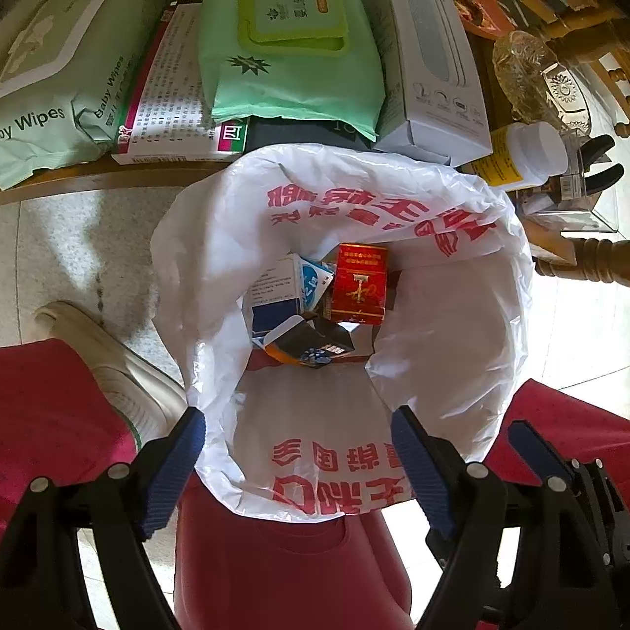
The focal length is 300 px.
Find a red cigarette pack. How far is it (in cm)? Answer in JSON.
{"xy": [359, 286], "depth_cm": 31.3}
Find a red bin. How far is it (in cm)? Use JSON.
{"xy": [290, 566], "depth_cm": 22.4}
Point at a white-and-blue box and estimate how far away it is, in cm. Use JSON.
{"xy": [285, 291], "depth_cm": 31.4}
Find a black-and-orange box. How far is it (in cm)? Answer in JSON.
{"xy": [310, 345], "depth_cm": 27.7}
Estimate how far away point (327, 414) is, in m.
0.273
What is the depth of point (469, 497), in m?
0.062
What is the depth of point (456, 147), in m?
0.138
